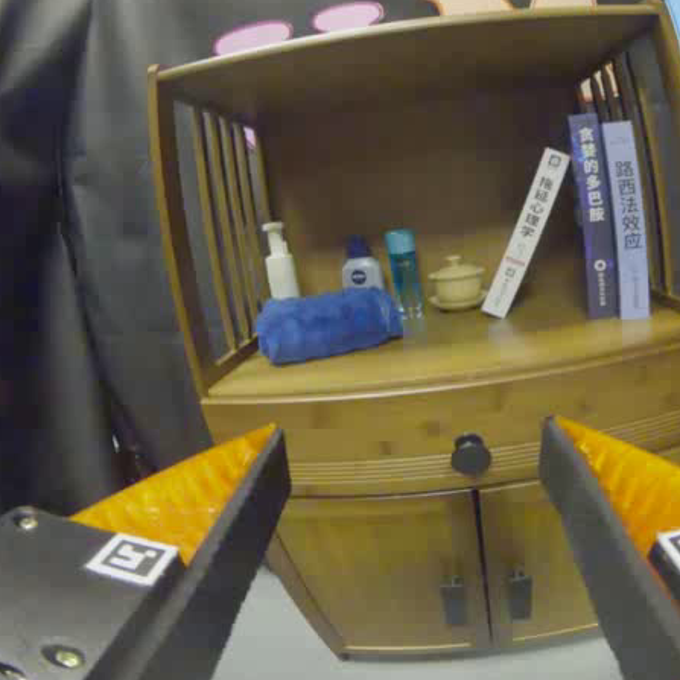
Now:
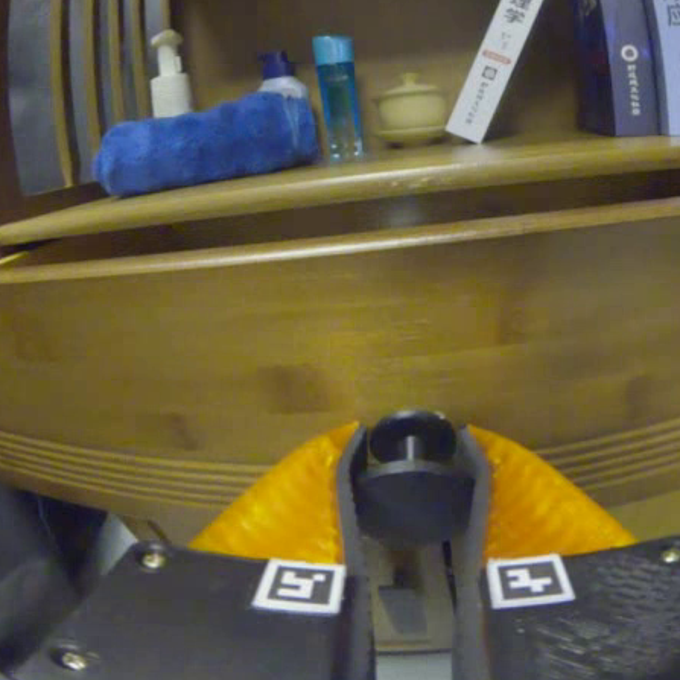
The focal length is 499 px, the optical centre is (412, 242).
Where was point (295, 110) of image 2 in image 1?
[386, 305]
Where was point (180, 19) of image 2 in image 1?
[273, 195]
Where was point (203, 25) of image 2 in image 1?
[291, 200]
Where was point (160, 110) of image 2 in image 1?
[275, 283]
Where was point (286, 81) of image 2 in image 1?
[366, 261]
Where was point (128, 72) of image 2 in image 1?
[249, 251]
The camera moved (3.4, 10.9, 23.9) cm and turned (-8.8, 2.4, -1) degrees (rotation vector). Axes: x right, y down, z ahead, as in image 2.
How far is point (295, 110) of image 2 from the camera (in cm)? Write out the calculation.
Match in image 1: (386, 305)
Lens distortion: too large to triangulate
Depth ≈ 37.3 cm
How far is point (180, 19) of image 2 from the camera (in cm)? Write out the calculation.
Match in image 1: (273, 195)
Lens distortion: too large to triangulate
Depth ≈ 51.7 cm
